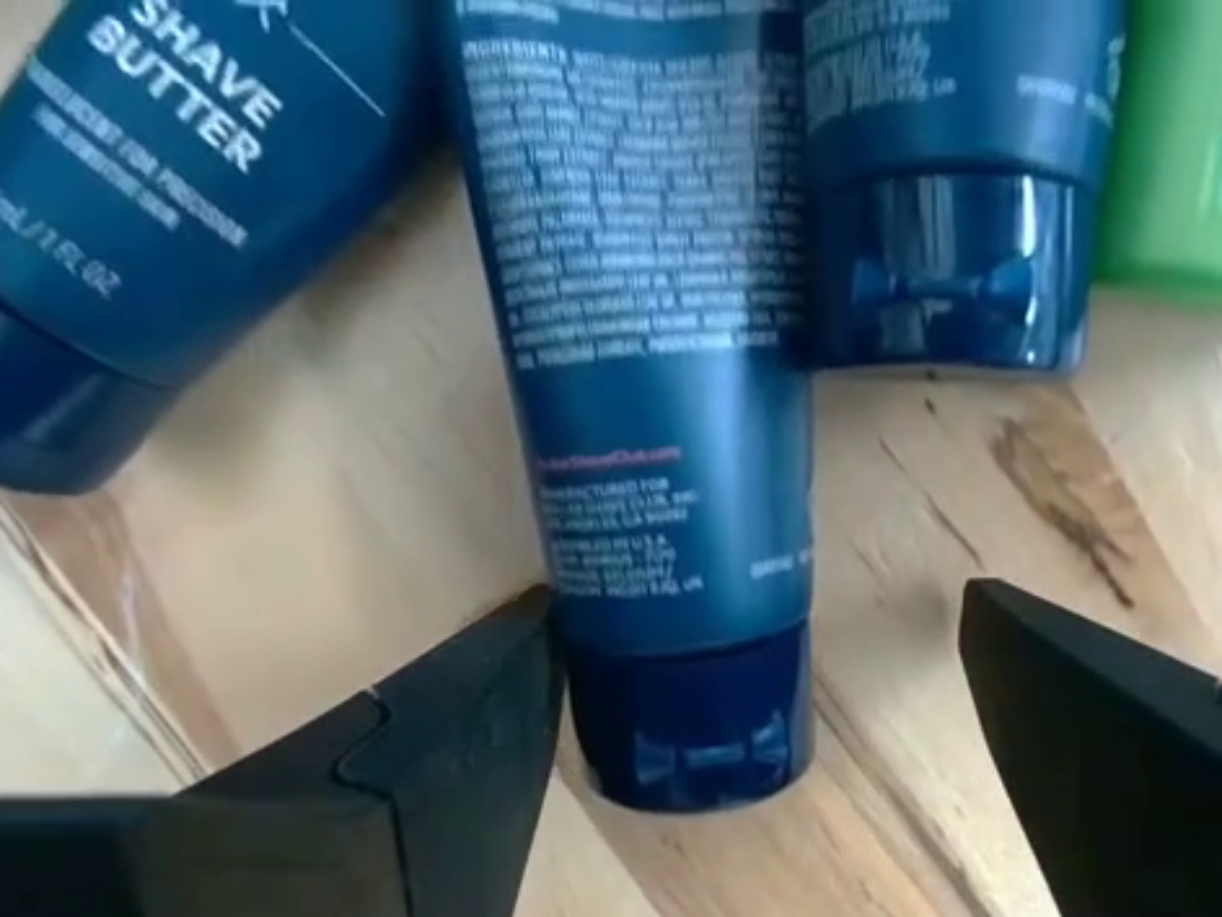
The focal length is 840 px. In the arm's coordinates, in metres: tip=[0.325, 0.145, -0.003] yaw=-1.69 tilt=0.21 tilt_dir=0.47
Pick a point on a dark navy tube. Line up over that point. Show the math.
Dark navy tube: at (627, 107)
Spot straight below the gripper: (780, 610)
Error right in the picture ≈ -0.016 m
Error up in the picture ≈ 0.058 m
Picture right, in the arm's axes = (cos(yaw), sin(yaw)) = (cos(-1.69), sin(-1.69)) = (-0.119, -0.993)
Picture up, in the arm's axes = (-sin(yaw), cos(yaw)) = (0.993, -0.119)
Move = error right × picture right + error up × picture up = -0.016 × (-0.119, -0.993) + 0.058 × (0.993, -0.119) = (0.059, 0.009) m
Target = tip + move = (0.325, 0.145) + (0.059, 0.009) = (0.384, 0.154) m
Distance to move = √(0.059² + 0.009²) = 0.060 m
Already lined up (within 0.02 m)? 0.060 ≥ 0.02, so no
